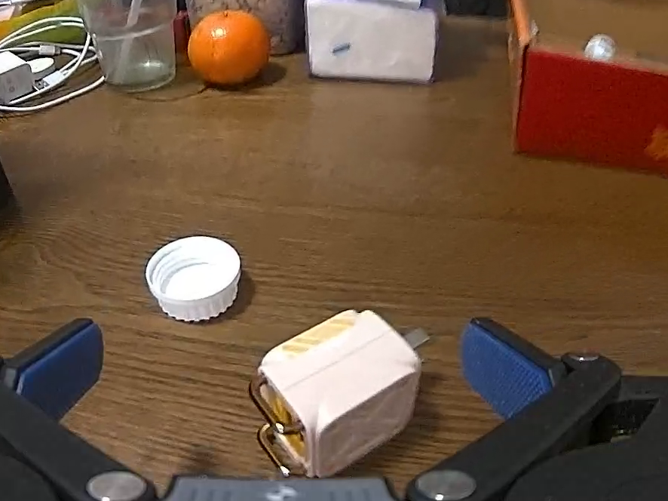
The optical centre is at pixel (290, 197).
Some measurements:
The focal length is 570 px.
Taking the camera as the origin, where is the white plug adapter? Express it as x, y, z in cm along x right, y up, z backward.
[1.6, -6.2, -15.3]
